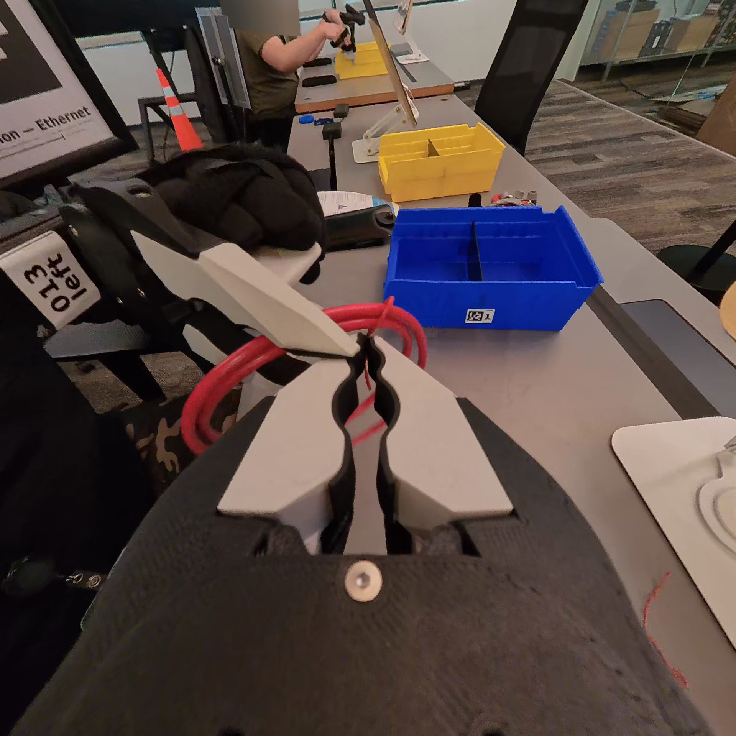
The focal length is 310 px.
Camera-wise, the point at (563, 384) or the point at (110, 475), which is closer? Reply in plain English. Looks like the point at (110, 475).
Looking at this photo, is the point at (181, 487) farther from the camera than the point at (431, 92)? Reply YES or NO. NO
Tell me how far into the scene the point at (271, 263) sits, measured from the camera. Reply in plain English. Looks like 13.5 cm.
